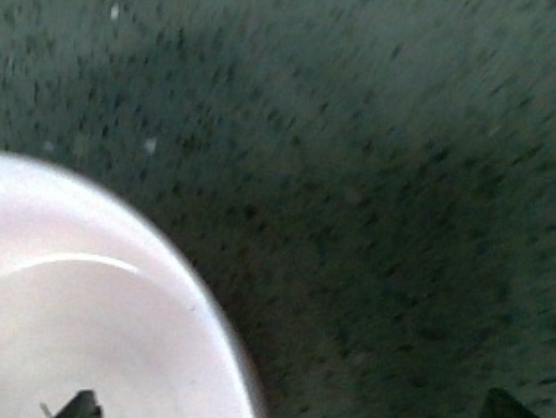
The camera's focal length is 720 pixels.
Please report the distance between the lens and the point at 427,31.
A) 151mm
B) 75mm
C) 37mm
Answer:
A
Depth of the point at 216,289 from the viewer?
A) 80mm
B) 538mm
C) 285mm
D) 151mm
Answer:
D
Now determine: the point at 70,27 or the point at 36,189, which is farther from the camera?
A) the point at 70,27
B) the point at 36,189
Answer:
A
